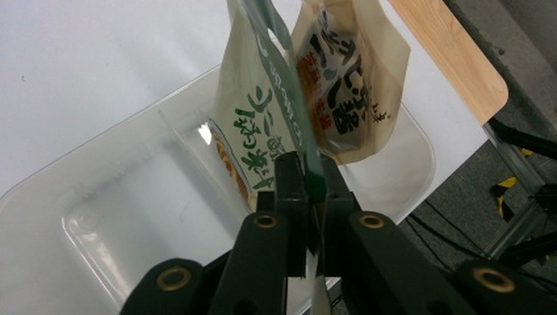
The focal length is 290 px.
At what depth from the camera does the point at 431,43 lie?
329mm

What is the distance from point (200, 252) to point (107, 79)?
0.518 ft

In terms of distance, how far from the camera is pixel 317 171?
0.086 meters

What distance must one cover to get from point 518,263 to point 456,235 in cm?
21.9

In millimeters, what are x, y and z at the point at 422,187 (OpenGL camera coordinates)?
(87, -18, -172)

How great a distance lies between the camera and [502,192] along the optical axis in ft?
3.426

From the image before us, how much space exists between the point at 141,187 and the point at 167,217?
0.031 metres

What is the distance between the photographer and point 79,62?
22.7cm

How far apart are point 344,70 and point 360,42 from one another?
2.4cm

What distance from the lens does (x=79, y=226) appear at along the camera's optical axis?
8.10 inches

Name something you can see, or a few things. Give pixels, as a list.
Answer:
- green-print pouch (254, 124)

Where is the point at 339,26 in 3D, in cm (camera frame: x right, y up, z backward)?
(2.7, 5.7, -12.4)

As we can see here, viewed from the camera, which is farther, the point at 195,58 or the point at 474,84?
the point at 474,84

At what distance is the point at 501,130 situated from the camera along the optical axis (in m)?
1.046

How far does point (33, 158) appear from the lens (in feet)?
0.683

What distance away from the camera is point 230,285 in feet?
0.166

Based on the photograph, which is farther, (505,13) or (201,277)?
(505,13)

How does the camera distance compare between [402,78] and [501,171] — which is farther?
[501,171]
